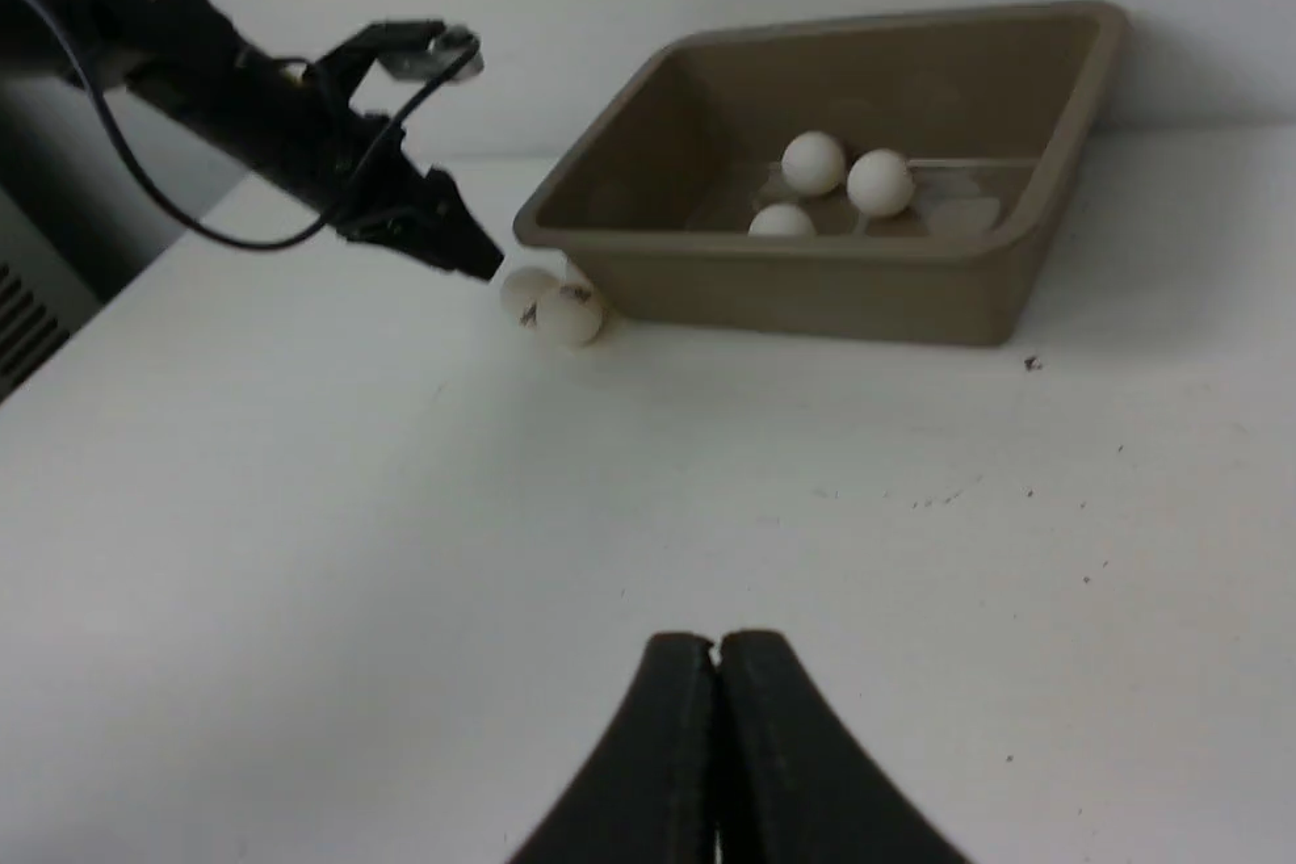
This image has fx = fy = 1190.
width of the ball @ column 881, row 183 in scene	4 cm
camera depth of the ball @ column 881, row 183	68 cm
